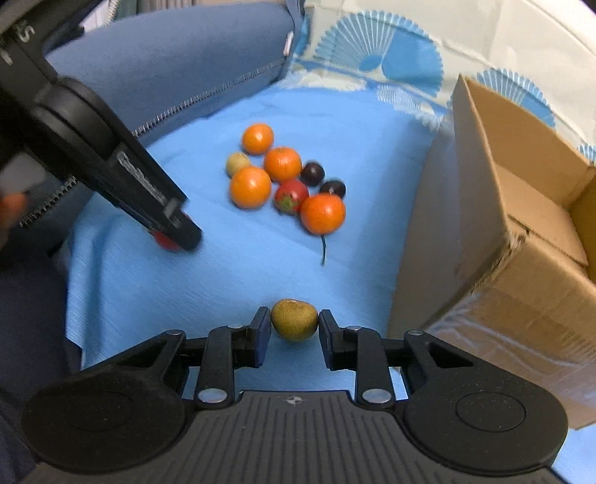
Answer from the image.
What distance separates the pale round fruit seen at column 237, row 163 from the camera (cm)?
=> 27.3cm
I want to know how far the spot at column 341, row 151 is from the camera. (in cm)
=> 34.0cm
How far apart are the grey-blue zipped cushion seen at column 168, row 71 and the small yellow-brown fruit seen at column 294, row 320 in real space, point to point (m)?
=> 0.325m
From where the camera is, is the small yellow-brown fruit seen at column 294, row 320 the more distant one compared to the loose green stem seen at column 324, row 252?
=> No
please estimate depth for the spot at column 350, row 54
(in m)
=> 0.476m
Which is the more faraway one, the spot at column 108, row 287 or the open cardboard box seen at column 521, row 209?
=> The open cardboard box seen at column 521, row 209
